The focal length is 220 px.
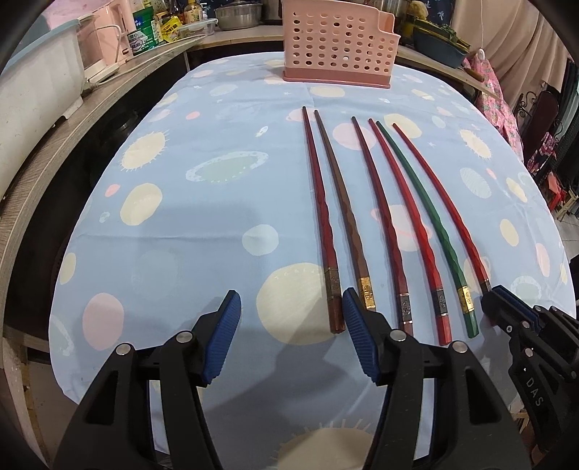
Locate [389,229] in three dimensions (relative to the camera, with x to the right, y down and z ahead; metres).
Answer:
(0.072, -0.004, 0.151)

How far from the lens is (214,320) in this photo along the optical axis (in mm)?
88

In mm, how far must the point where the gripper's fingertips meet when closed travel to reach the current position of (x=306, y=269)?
19

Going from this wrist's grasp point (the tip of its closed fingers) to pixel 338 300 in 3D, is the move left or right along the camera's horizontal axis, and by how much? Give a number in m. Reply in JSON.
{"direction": "right", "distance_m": 0.029}

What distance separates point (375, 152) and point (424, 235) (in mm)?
98

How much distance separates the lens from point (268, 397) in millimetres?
99

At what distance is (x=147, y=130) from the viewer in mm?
232

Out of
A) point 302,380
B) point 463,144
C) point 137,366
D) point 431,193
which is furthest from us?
point 463,144

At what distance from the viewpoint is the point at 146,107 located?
0.425 m

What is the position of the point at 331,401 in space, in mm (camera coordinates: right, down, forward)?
(23, 94, 97)

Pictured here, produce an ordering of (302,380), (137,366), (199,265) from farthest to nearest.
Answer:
(199,265)
(302,380)
(137,366)

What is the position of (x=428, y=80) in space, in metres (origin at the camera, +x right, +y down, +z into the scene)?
(0.346, -0.387, 0.375)

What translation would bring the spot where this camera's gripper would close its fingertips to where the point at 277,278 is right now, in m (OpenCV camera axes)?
(-0.008, -0.007, 0.006)

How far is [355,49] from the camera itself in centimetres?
24.0

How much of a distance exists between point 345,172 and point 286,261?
0.095 metres

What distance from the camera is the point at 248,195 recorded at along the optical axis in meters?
0.169

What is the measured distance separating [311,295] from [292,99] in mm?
245

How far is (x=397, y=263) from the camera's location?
138mm

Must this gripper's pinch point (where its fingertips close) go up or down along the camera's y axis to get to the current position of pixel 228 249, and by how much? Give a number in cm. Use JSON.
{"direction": "up", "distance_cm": 2.5}

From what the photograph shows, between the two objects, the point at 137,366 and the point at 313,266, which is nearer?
the point at 137,366

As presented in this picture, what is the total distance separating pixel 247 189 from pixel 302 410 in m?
0.159

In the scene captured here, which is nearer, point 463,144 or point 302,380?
point 302,380

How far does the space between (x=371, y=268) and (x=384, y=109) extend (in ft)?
0.765

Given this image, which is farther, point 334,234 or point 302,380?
point 334,234

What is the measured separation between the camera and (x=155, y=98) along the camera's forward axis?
0.434 metres

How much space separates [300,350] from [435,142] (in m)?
0.270

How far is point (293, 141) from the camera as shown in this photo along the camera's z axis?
8.01 inches
